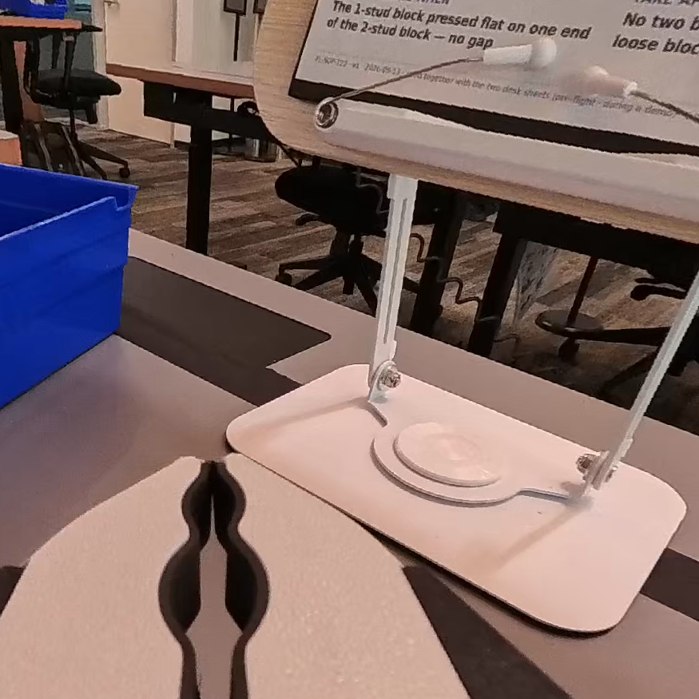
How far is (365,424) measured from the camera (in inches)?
16.23

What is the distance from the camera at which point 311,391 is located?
0.44m

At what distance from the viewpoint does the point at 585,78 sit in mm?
300

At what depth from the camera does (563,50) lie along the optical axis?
12.18 inches

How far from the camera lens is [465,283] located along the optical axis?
10.718 feet

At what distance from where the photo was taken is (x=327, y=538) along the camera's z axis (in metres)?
0.10

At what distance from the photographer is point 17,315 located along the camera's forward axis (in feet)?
1.17

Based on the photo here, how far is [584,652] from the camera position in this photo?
27.3cm

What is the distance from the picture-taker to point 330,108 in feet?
1.11
